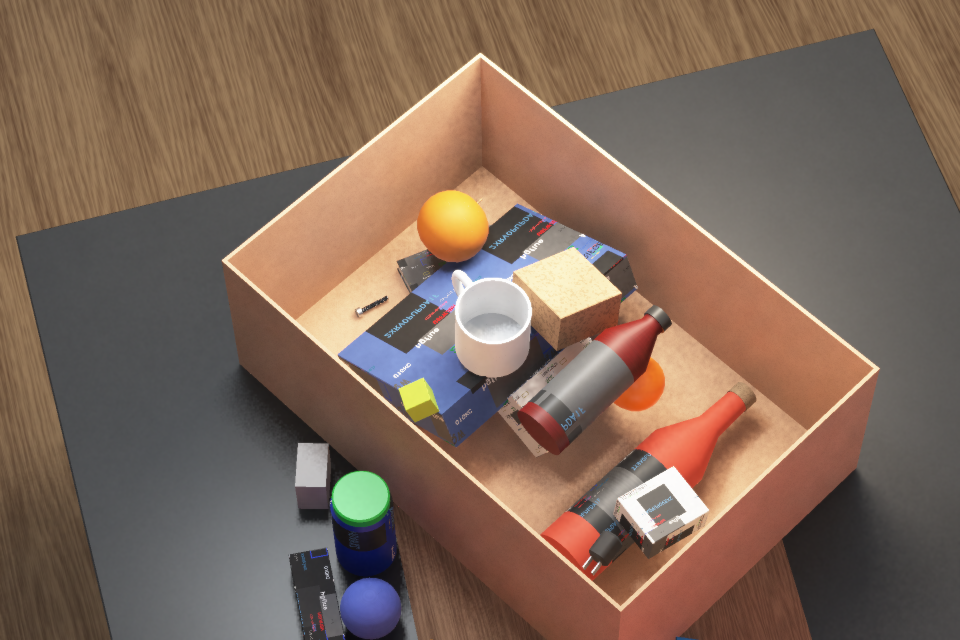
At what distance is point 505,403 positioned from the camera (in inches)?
115.01

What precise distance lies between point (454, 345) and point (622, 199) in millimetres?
253

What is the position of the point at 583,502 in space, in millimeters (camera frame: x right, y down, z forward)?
(113, 200, 2864)

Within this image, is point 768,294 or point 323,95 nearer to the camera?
point 768,294

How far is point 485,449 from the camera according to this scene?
2978mm

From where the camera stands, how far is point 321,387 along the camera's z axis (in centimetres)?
288.0

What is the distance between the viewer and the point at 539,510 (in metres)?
2.936

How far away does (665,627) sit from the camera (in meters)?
2.791

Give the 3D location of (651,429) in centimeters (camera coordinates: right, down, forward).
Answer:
(19.6, 12.5, 299.0)

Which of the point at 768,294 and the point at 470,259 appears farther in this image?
the point at 470,259

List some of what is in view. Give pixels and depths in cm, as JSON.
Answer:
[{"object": "bottle", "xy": [639, 468], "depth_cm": 287.7}, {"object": "ball", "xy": [370, 608], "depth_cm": 281.0}]

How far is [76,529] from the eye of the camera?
12.069 feet

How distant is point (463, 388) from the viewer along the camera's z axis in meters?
2.881

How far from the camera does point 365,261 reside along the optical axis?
3.112 m

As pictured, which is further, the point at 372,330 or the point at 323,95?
the point at 323,95

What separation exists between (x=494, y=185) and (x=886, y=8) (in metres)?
1.212

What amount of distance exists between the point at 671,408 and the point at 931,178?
1.509ft

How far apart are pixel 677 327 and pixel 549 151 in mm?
256
